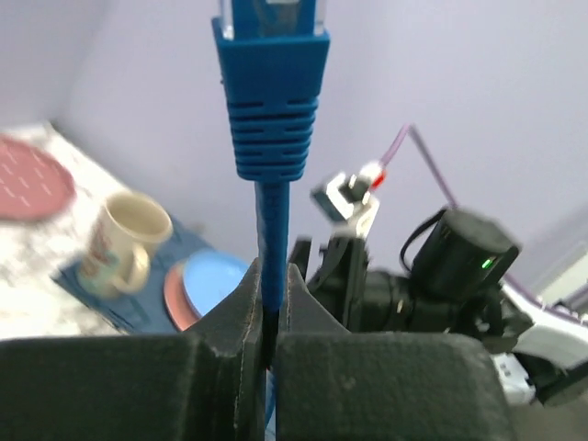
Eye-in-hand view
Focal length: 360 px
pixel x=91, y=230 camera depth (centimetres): 60
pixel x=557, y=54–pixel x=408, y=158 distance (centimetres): 27
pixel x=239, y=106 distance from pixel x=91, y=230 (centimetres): 64
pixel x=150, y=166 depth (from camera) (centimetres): 77
